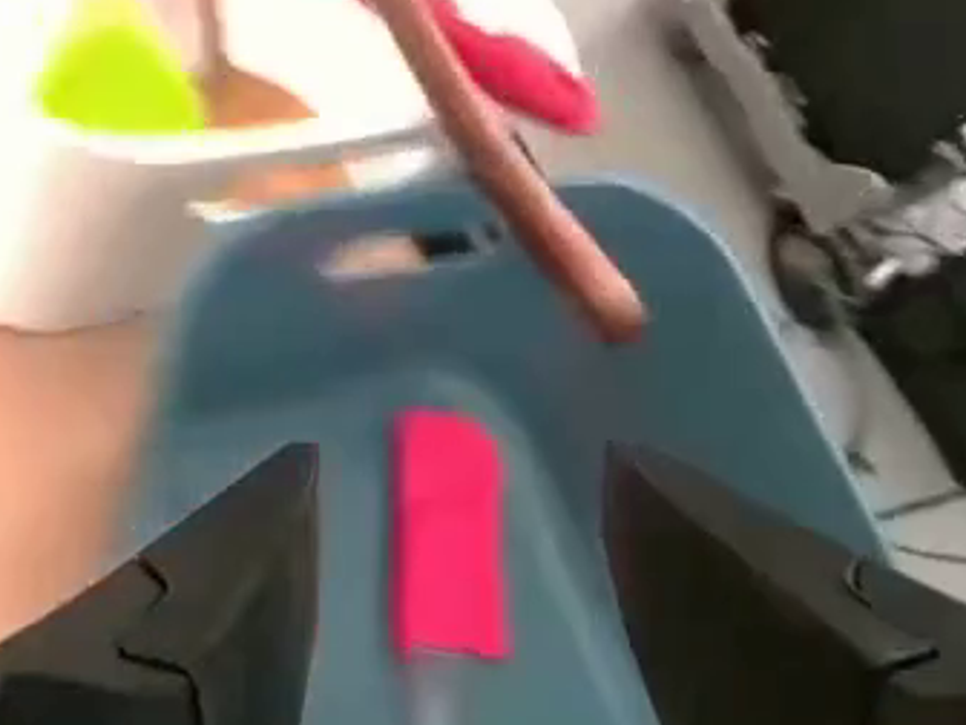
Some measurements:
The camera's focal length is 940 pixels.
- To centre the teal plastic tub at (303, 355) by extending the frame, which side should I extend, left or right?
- left
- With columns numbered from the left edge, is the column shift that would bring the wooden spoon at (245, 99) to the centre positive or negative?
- positive
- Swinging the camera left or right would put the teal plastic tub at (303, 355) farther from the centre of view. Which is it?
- right
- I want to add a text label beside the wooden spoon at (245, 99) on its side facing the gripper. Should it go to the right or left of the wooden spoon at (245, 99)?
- right
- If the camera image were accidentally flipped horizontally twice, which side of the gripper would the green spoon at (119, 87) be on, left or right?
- left
